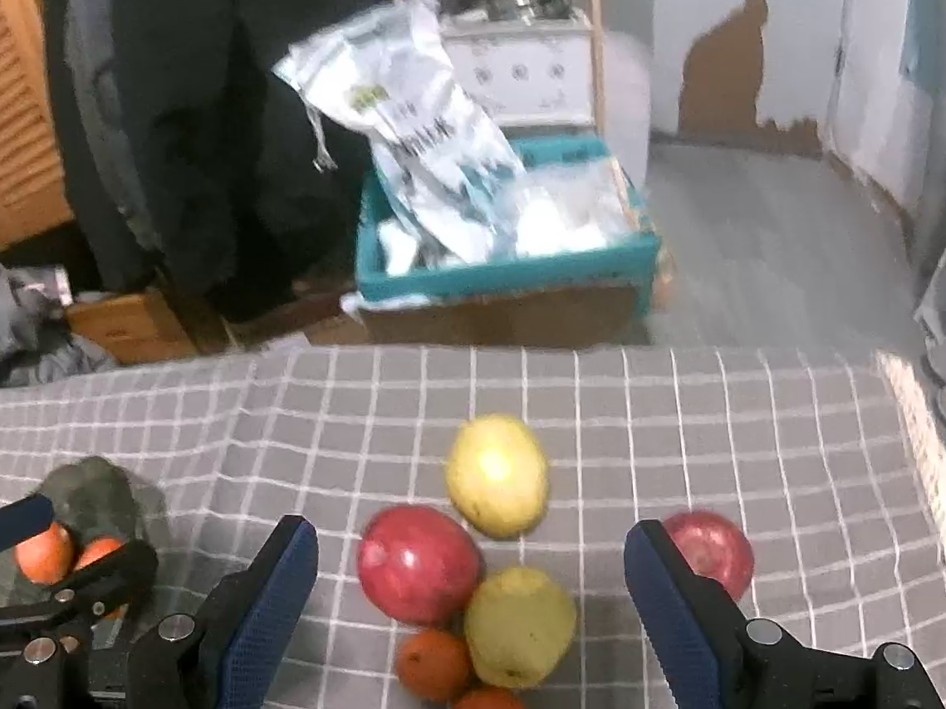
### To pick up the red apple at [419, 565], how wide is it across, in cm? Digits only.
7.2

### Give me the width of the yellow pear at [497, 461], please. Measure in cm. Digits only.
6.4

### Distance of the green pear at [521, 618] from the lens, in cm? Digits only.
25.1

